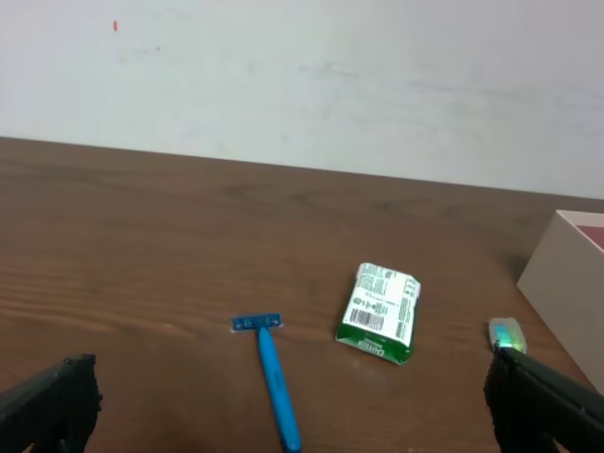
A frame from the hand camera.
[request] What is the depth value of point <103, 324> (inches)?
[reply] About 12.3 in.
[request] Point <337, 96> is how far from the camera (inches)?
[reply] About 22.6 in.
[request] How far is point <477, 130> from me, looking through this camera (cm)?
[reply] About 61.0 cm.
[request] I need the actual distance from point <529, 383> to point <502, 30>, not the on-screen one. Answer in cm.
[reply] About 58.2 cm.
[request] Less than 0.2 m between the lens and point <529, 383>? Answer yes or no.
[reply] Yes.
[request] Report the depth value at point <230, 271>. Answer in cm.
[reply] About 39.1 cm.
